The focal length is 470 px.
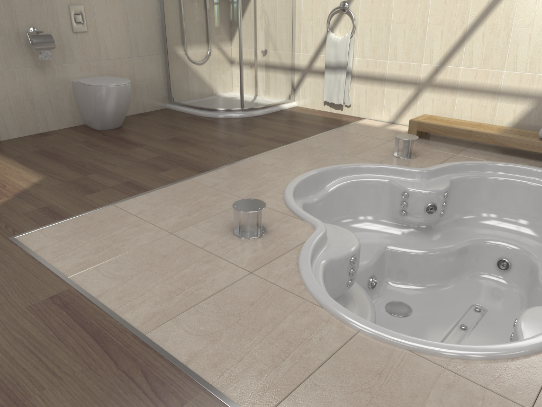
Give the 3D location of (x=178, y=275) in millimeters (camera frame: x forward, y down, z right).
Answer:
(1801, 277, -356)

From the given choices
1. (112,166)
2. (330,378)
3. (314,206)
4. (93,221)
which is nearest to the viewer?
(330,378)

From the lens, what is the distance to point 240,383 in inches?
51.0

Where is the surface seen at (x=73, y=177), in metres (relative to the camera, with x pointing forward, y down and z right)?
(2.80, -0.15, -1.18)

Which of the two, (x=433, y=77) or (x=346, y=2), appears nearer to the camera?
(x=433, y=77)

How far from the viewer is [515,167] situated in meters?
2.92

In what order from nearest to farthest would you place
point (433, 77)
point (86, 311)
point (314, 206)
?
point (86, 311) → point (314, 206) → point (433, 77)

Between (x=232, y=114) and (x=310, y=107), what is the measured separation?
2.68 feet

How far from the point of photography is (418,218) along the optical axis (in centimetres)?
281

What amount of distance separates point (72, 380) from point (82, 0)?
3314mm

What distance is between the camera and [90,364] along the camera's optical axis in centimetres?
137

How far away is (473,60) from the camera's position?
341cm

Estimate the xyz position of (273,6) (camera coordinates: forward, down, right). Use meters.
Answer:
(4.07, -1.71, 0.02)

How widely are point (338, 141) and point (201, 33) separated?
1562 millimetres

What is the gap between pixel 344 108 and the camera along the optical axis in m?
4.27

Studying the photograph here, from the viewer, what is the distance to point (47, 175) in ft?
9.29

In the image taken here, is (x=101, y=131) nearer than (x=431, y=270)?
No

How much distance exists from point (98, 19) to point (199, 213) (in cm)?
241

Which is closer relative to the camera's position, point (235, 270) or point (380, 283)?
point (235, 270)

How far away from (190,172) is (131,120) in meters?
1.55

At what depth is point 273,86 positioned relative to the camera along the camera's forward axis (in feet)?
14.3

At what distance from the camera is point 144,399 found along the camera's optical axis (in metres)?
1.24

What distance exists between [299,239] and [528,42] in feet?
7.51
